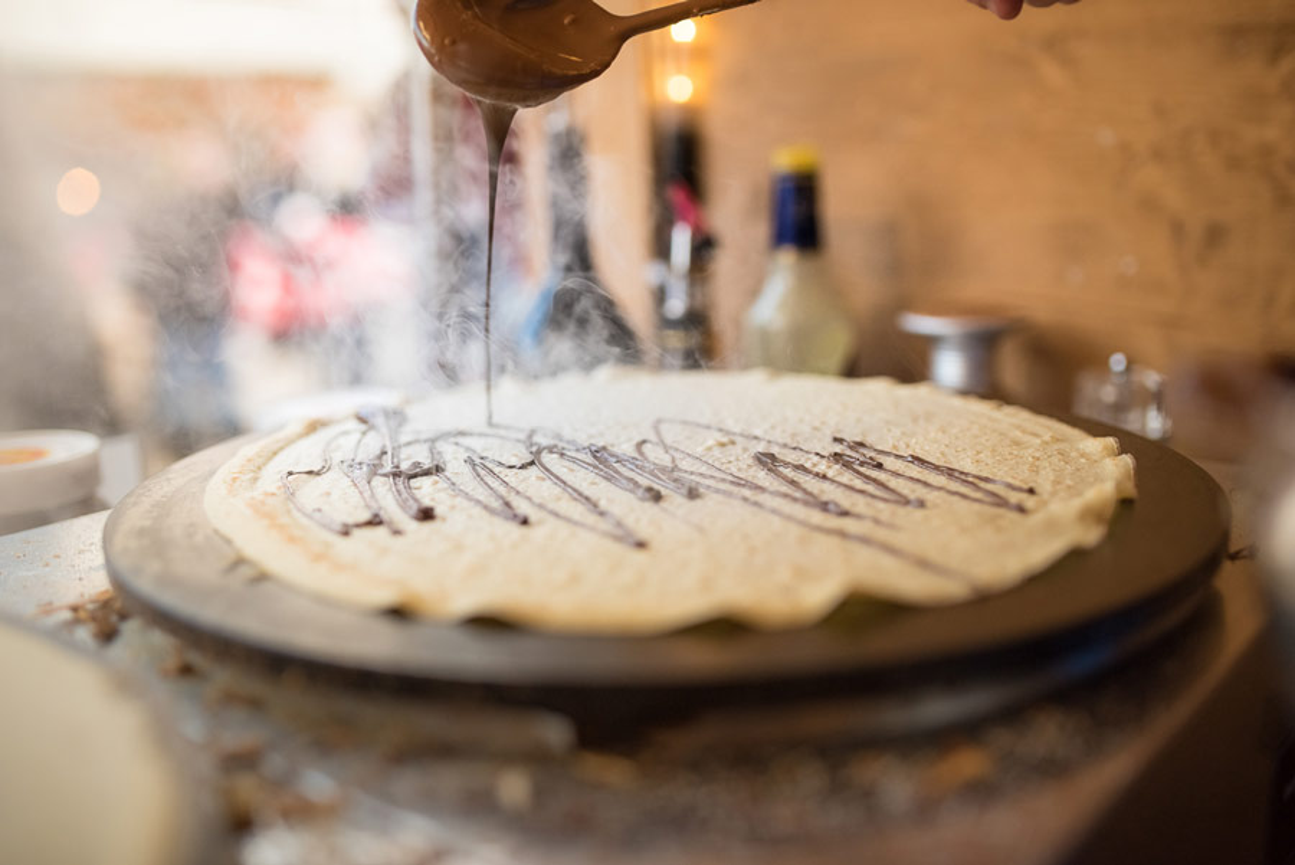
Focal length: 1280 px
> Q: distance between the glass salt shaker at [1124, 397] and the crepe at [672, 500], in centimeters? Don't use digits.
Thirty-eight centimetres
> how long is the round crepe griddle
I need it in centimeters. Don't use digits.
Thirty-seven centimetres
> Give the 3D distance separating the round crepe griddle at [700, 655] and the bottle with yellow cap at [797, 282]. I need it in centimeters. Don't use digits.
Forty-seven centimetres
